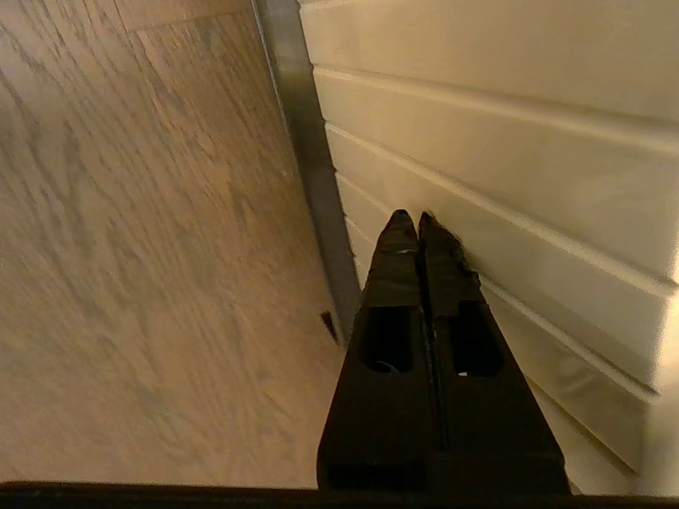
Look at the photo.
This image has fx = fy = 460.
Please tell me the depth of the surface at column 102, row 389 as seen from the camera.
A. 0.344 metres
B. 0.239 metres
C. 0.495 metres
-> C
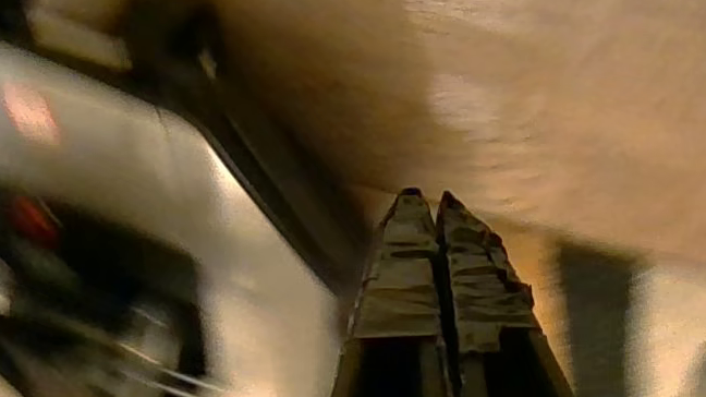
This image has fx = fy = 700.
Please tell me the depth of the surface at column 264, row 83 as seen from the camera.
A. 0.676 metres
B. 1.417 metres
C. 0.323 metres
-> A
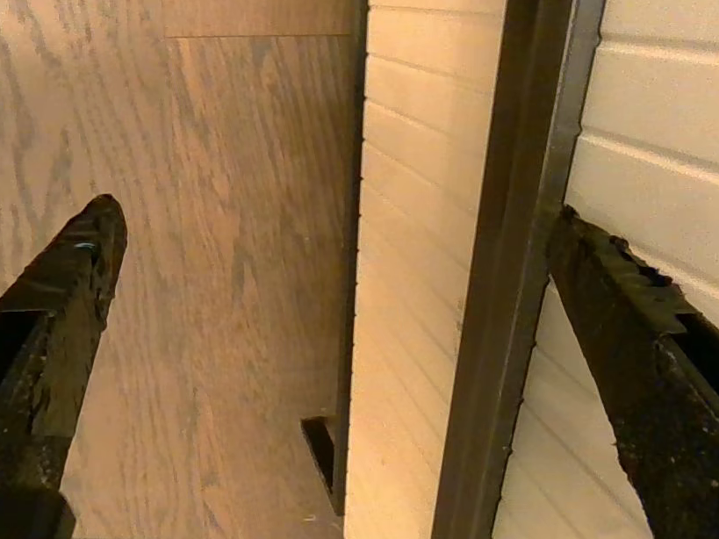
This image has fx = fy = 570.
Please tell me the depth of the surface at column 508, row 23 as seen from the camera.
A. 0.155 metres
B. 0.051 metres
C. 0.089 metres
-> A
